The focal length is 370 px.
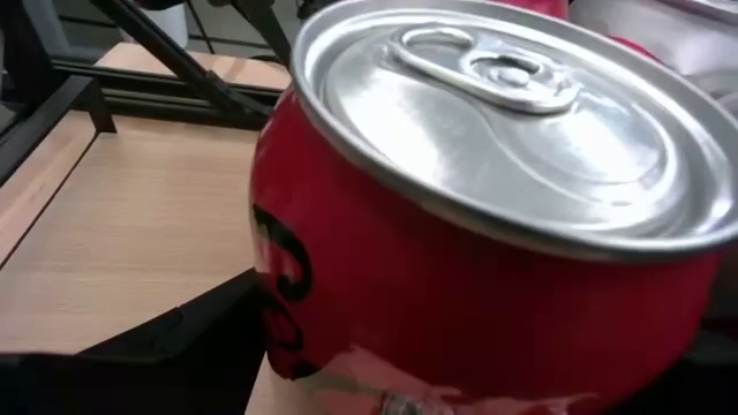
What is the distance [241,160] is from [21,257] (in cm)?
10.0

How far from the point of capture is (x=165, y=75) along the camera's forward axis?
1.512 feet

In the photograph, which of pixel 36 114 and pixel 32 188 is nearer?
pixel 36 114

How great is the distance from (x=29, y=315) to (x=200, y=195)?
7.8 cm

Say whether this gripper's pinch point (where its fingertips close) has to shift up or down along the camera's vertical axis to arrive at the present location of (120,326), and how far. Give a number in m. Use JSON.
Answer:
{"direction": "down", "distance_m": 0.024}

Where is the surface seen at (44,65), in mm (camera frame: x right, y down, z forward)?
(-353, -158, 402)

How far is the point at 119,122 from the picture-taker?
424 millimetres

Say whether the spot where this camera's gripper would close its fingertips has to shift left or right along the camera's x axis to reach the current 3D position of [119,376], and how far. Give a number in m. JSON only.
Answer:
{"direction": "left", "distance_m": 0.043}

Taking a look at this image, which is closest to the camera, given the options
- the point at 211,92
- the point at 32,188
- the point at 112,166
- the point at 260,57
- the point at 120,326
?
the point at 120,326

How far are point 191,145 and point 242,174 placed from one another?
0.04 meters

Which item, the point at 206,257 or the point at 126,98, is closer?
the point at 206,257

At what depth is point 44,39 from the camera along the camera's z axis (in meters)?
0.40

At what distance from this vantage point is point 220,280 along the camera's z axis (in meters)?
0.15

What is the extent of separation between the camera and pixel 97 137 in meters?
0.20

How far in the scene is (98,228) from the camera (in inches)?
6.26

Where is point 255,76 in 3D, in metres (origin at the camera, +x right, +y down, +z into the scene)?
(-0.159, -0.191, 0.531)

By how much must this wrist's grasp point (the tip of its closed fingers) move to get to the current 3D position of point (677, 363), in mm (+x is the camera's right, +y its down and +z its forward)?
(37, 5, -53)

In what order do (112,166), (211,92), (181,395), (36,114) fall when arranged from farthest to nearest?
1. (211,92)
2. (112,166)
3. (36,114)
4. (181,395)

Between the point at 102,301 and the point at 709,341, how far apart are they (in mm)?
175

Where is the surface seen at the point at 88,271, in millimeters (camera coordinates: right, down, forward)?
(-110, 25, 145)

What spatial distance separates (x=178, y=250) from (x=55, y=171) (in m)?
0.31

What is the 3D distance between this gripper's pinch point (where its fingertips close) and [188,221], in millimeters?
111

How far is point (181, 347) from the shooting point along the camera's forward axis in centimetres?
6.0

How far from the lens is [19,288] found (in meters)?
0.14

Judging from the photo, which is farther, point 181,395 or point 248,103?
point 248,103

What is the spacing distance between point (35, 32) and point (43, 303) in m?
0.40

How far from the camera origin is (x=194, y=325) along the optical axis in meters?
0.07
